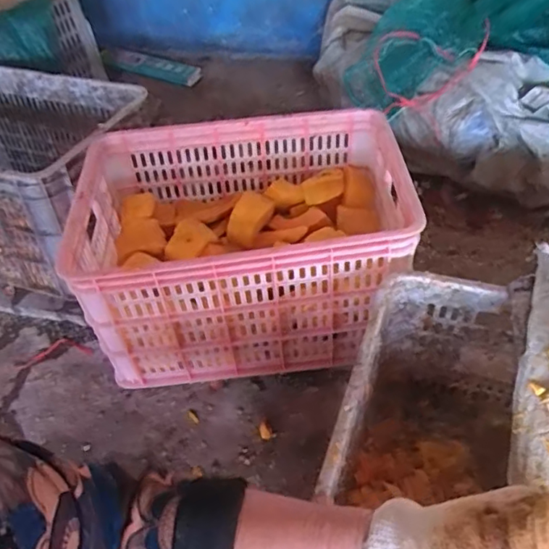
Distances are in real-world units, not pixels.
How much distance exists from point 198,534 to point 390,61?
108.5 cm

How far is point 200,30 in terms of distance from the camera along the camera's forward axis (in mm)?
1635

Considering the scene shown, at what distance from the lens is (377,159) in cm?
98.8

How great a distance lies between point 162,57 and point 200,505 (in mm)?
1637

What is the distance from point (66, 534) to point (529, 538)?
0.728 feet

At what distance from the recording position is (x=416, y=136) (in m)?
1.226

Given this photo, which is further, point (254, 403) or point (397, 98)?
point (397, 98)

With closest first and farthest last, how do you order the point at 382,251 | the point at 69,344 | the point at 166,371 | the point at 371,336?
the point at 371,336, the point at 382,251, the point at 166,371, the point at 69,344

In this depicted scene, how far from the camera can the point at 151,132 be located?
98.2 cm

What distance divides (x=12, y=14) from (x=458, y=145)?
3.491ft

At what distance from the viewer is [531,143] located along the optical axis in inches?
45.08

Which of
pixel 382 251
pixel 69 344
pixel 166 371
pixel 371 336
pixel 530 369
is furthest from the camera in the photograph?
pixel 69 344

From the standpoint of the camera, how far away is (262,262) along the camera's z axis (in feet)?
2.473

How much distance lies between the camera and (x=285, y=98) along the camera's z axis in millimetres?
1615

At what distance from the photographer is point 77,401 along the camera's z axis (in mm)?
999

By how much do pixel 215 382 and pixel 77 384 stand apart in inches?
10.27

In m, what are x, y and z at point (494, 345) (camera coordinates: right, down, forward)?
(0.315, 0.103, 0.795)

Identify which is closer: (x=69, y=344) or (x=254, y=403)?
(x=254, y=403)

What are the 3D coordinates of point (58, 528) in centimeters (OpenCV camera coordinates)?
(-11.1, 13.0, 27.8)

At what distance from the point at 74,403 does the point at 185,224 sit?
384 mm

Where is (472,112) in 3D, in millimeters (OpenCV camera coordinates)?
(409, -332, 1155)

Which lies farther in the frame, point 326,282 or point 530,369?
point 326,282

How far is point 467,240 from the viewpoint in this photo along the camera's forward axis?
1198mm
